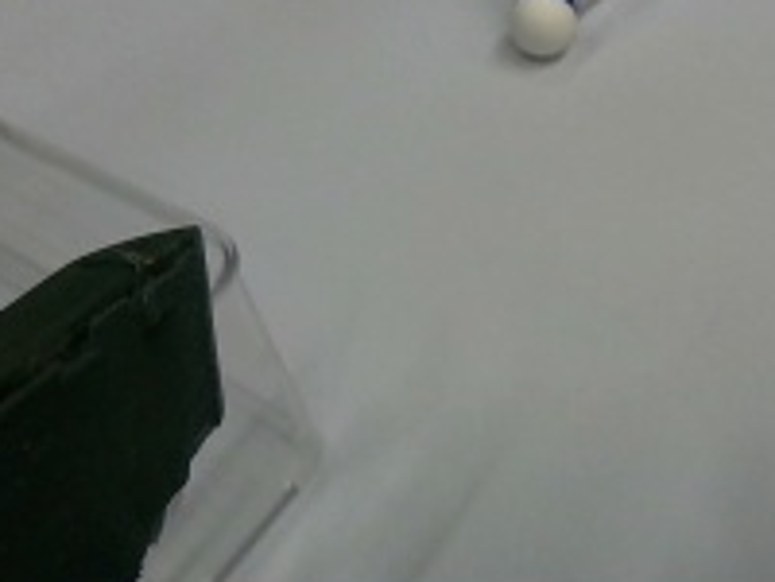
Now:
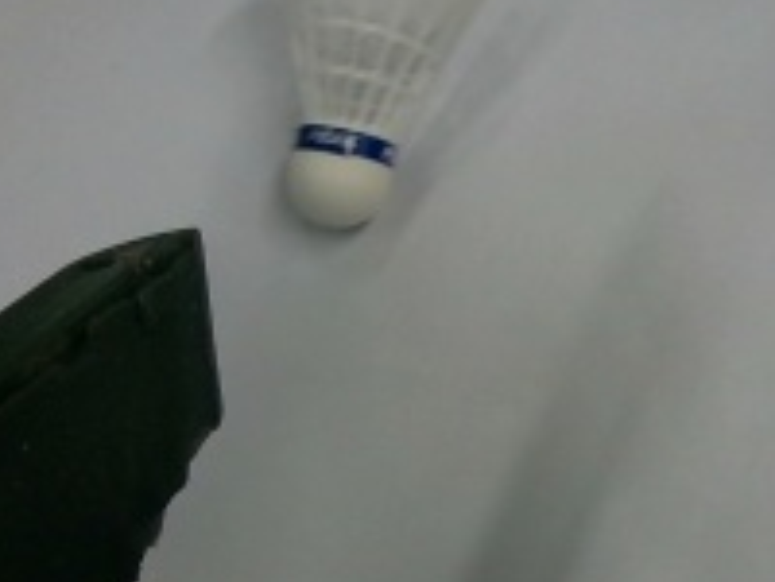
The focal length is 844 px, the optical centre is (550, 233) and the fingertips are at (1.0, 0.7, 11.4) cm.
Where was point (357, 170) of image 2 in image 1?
[558, 10]
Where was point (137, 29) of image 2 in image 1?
out of view
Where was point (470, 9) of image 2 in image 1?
out of view
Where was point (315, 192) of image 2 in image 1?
[529, 25]
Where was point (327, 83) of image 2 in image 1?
out of view
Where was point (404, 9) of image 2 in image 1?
out of view
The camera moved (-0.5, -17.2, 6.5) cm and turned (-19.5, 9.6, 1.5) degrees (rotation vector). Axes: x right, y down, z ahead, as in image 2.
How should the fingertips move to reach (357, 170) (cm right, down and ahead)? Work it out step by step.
Match in image 1: (558, 10)
Lens distortion: small
With the camera's turn undone = (558, 10) rotated by (19.5, -9.6, -1.5) degrees = (392, -348)
Parallax in y = -348 - 170 = -518 px
Pixels from centre = -348 - 233 = -581 px
Depth = (focal length * move down - pixels from centre * move ahead) / parallax = (844 * (-17.2) - (-581) * 6.5) / (-518) = (-14516.8 - (-3776.5)) / (-518) = -10740.3 / (-518) = 20.7 cm
Right of the camera = (x - centre x) * depth / focal length = (357 - 550) * 20.7 / 844 = -4.7 cm
Down from the camera = (y - centre y) * depth / focal length = (170 - 233) * 20.7 / 844 = -1.5 cm
Offset = (right, down, depth) - fingertips = (-4.7, -1.5, 20.7) - (1.0, 0.7, 11.4) = (-5.7, -2.2, 9.3) cm
If I closed now, would that point be between the fingertips? no
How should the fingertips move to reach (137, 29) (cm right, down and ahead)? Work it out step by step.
Match in image 1: out of view, so can't triangulate
Depth by eye ~ 24.1 cm
Right of the camera = (x - centre x) * depth / focal length = (137 - 550) * 24.1 / 844 = -11.8 cm
Down from the camera = (y - centre y) * depth / focal length = (29 - 233) * 24.1 / 844 = -5.8 cm
Offset = (right, down, depth) - fingertips = (-11.8, -5.8, 24.1) - (1.0, 0.7, 11.4) = (-12.8, -6.5, 12.7) cm
If I closed now, would that point be between the fingertips? no
